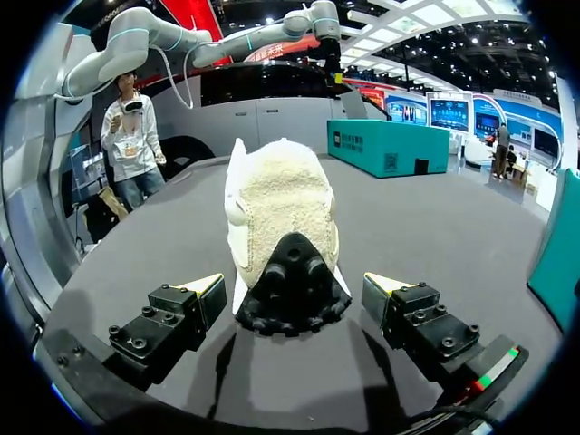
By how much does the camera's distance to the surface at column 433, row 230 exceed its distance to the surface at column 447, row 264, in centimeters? The surface at column 433, row 230 is farther by 6 cm.
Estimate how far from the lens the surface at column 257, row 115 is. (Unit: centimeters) Roughly 234 cm from the viewpoint.
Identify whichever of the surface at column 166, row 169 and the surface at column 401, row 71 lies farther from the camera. I'd go with the surface at column 401, row 71.
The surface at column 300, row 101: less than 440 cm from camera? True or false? True.
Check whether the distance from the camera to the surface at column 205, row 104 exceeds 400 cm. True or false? False.
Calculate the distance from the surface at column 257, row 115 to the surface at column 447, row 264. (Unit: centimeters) Approximately 263 cm.
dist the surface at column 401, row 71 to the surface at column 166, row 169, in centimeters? Straight line: 648 cm.
